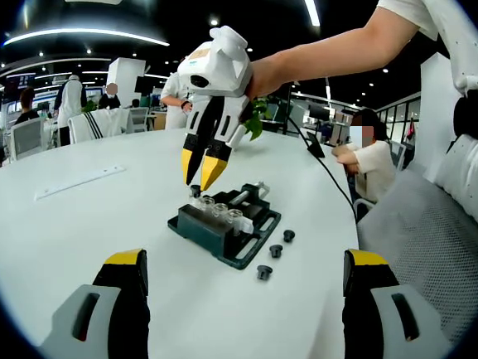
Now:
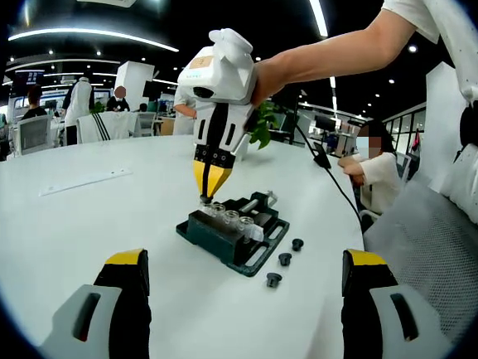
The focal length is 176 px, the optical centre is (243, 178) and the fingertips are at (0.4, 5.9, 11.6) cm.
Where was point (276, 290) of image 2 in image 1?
[267, 282]
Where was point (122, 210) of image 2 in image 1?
[115, 208]
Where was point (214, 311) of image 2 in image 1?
[207, 305]
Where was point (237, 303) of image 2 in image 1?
[228, 296]
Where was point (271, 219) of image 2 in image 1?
[262, 210]
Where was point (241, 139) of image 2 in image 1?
[235, 131]
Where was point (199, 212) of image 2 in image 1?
[188, 206]
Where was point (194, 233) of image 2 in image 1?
[184, 227]
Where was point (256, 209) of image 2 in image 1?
[247, 201]
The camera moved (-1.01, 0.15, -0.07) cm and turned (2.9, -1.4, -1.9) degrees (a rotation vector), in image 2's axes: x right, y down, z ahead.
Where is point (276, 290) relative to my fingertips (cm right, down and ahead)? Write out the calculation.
Same point in image 1: (267, 282)
Lens distortion: too large to triangulate
Estimated depth ≈ 17.4 cm
Right of the camera ≈ 3.9 cm
Down from the camera ≈ 13.2 cm
Offset = (right, down, depth) − fingertips = (3.9, 13.2, 17.4) − (0.4, 5.9, 11.6) = (3.5, 7.3, 5.8) cm
Between the fingers? no
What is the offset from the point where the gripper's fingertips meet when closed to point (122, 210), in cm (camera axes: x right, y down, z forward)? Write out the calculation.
Same point in image 1: (115, 208)
Lens distortion: too large to triangulate
Estimated depth ≈ 26.1 cm
Right of the camera ≈ -21.9 cm
Down from the camera ≈ 5.8 cm
Offset = (right, down, depth) − fingertips = (-21.9, 5.8, 26.1) − (0.4, 5.9, 11.6) = (-22.3, -0.1, 14.5) cm
Between the fingers? no
